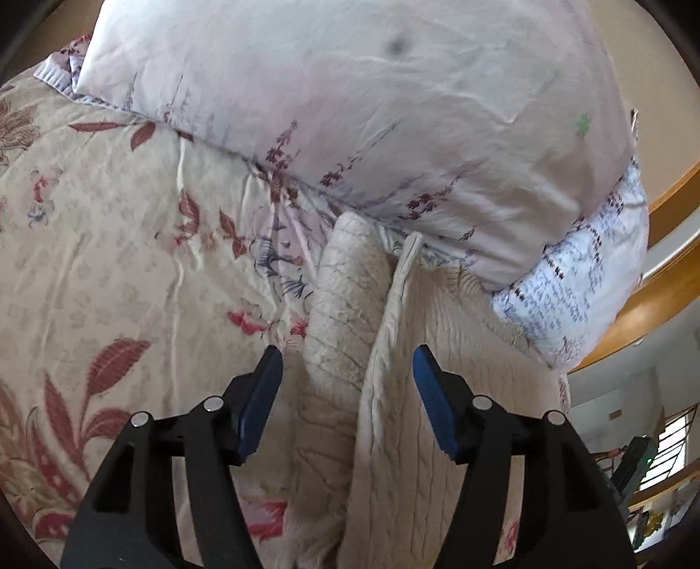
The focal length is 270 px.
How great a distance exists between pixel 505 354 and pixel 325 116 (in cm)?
31.6

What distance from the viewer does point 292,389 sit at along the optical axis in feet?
0.396

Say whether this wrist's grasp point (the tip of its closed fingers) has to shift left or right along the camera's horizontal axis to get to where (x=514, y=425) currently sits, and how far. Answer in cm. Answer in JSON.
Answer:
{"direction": "right", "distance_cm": 5.3}

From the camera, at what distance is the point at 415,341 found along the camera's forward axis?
18.0 cm

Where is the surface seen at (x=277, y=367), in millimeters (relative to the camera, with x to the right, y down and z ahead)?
(-29, 33, 103)

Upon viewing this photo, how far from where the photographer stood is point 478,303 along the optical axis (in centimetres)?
28.6

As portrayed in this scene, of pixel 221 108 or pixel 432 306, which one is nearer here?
pixel 221 108

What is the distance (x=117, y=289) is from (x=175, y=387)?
50 millimetres

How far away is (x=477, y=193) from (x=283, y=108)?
14.0 centimetres

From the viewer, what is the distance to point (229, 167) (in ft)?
0.495

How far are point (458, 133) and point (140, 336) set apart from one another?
19.2cm

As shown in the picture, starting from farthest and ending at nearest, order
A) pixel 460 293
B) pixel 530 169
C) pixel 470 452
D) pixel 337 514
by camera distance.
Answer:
pixel 460 293
pixel 530 169
pixel 337 514
pixel 470 452

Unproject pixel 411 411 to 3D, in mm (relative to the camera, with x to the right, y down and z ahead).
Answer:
(38, 76, 147)

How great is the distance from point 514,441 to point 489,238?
7.79 inches

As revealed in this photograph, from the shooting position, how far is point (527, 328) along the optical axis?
33.8 cm

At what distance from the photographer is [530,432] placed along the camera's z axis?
0.204ft

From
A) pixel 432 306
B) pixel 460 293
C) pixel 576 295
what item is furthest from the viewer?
pixel 576 295

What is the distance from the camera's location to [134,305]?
9.0cm

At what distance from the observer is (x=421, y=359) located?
4.23 inches

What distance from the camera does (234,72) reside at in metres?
0.097

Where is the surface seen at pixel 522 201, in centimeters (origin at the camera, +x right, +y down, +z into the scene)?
(14.1, -6.8, 17.8)

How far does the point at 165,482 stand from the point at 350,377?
99 mm

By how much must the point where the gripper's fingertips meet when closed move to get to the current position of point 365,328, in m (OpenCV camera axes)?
(0.009, -0.012, 0.014)

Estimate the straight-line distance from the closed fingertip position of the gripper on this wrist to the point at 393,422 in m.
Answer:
0.047

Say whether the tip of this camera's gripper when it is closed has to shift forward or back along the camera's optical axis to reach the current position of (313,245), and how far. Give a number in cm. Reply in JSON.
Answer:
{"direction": "forward", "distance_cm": 3.9}

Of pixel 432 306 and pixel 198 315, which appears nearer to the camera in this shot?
pixel 198 315

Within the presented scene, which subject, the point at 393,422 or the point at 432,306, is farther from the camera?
the point at 432,306
